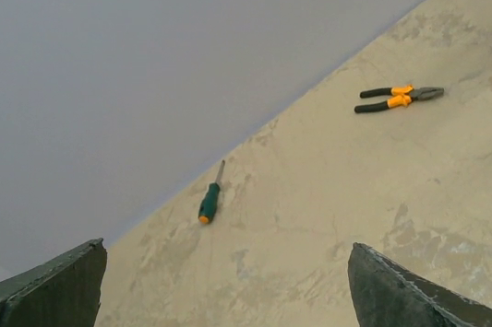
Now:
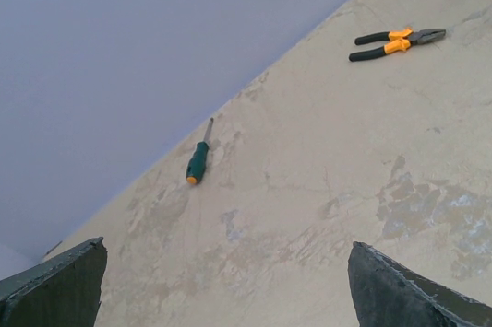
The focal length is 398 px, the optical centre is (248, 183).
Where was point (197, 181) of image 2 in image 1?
[208, 220]
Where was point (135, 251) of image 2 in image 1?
[146, 287]
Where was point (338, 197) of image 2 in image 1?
[344, 241]
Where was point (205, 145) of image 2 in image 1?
[217, 186]
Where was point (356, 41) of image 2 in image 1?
[361, 95]
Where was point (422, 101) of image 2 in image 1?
[423, 153]
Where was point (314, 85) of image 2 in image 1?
[321, 133]
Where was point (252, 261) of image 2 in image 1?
[262, 299]
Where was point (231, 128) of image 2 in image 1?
[242, 171]
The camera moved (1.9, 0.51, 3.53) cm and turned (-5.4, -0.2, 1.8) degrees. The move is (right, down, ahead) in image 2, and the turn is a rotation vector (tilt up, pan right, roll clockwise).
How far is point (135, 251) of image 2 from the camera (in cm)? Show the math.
Same point in image 1: (146, 287)
Lens distortion: small
Without the rotation = (146, 287) rotated by (5.4, 0.2, -1.8) degrees = (152, 251)
Parallax in x = 152 − 135 = 17 px
Pixels from centre = 152 − 248 = -96 px
Depth = (focal length × move right − pixels from centre × move ahead) / parallax = (398 × 1.9 − (-96) × 3.53) / 17 = (756.2 − (-338.88)) / 17 = 1095.08 / 17 = 64.4 cm
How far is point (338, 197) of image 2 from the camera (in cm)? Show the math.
Same point in image 1: (344, 241)
Lens distortion: small
Without the rotation = (344, 241) rotated by (5.4, 0.2, -1.8) degrees = (346, 200)
Parallax in x = 346 − 338 = 8 px, too small to triangulate
Depth ≈ 50.4 cm
